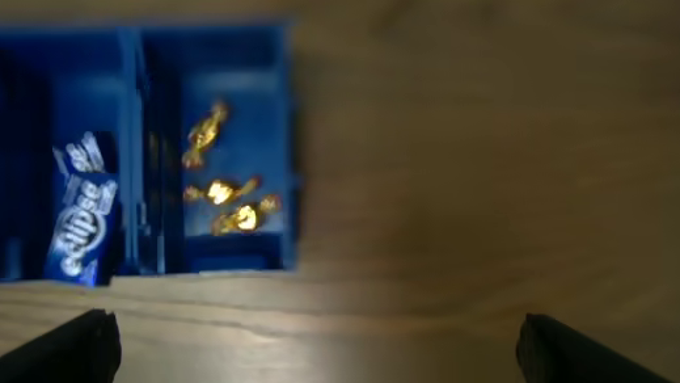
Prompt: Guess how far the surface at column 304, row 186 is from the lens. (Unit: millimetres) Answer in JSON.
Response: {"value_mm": 349}

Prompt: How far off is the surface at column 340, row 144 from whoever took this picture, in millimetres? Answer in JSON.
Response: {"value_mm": 354}

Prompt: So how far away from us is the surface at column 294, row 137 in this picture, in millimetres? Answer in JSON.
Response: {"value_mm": 350}

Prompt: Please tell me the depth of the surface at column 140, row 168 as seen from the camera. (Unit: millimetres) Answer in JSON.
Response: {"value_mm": 260}

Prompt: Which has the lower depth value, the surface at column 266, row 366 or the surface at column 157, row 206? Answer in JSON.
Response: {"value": "surface at column 157, row 206"}

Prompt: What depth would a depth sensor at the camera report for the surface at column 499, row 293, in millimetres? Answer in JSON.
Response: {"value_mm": 361}

